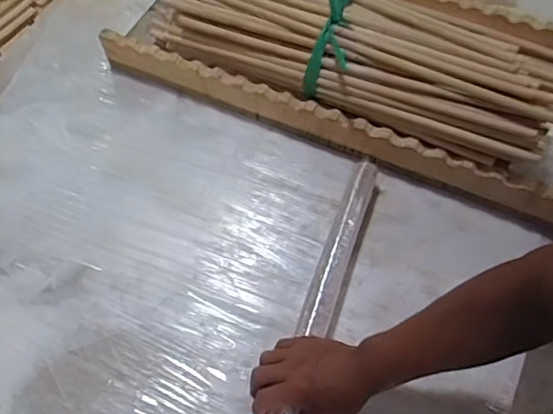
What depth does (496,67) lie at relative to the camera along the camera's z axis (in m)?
0.778

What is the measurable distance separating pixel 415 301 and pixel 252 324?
0.226 metres

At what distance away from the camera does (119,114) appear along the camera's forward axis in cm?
95.0

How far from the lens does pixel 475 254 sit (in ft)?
2.660

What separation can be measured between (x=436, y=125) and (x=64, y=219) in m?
0.564

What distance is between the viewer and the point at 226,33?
886 mm

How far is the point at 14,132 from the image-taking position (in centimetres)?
93.4

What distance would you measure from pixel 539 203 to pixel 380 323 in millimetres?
279

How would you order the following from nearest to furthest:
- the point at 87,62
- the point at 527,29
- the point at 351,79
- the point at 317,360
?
the point at 317,360
the point at 351,79
the point at 527,29
the point at 87,62

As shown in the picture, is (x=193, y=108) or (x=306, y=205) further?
(x=193, y=108)

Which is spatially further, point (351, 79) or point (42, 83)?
point (42, 83)

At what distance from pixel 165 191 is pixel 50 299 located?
226 millimetres

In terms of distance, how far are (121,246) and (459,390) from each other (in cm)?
50.1

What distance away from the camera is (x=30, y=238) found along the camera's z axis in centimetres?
83.1

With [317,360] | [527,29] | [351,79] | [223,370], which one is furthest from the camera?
[527,29]

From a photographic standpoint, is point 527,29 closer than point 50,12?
Yes

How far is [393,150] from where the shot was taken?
2.756 ft

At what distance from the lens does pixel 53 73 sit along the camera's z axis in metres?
1.010

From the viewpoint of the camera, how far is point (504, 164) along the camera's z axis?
30.56 inches

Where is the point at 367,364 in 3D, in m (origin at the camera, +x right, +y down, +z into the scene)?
(0.100, 0.173, 0.613)

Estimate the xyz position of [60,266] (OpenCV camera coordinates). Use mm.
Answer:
(-311, 86, 807)

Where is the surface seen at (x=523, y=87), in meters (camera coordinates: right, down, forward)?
(0.334, -0.162, 0.758)

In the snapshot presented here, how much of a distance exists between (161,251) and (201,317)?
0.386ft
